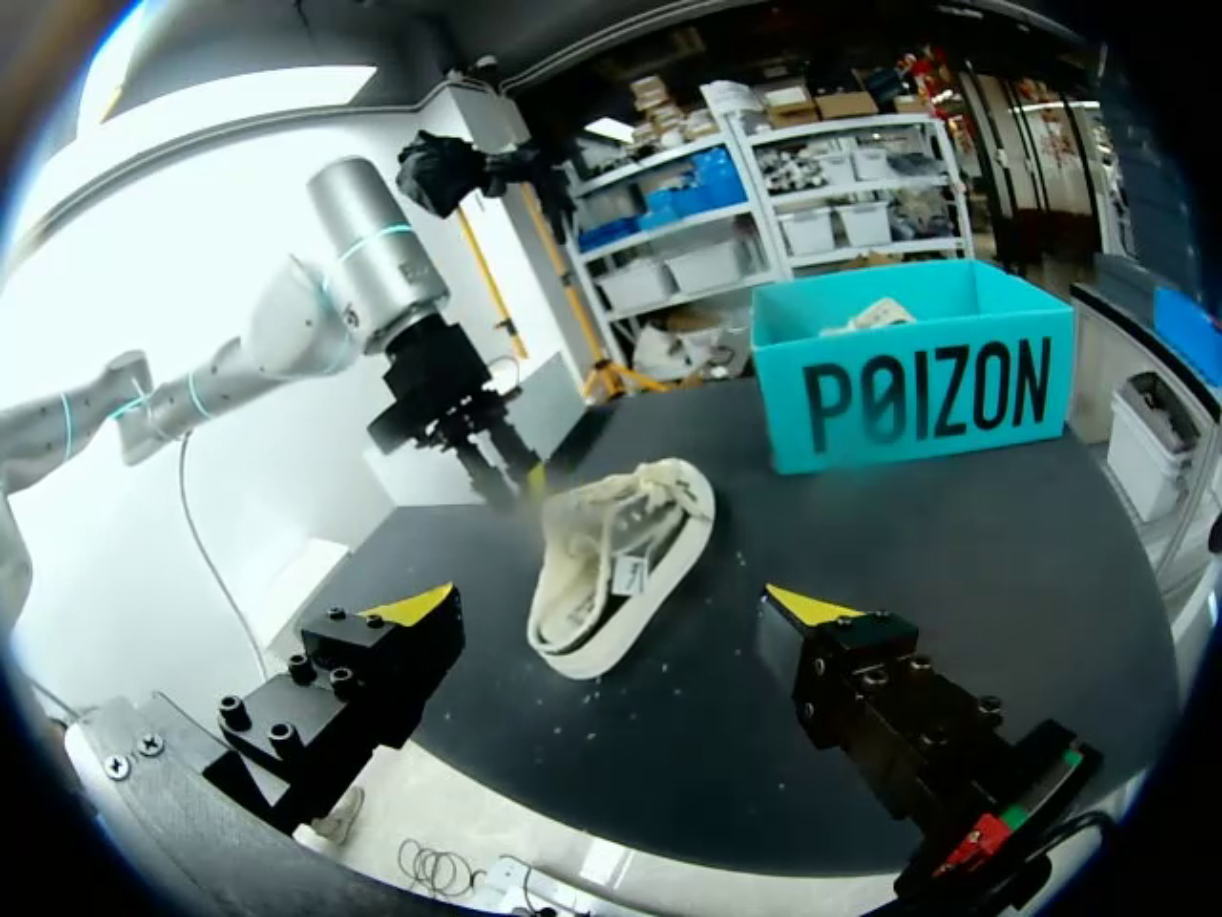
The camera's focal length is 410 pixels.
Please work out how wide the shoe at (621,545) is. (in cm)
14.0cm.
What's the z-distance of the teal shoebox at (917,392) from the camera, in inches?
12.5in.
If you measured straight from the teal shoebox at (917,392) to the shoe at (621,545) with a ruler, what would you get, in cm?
32.8cm.
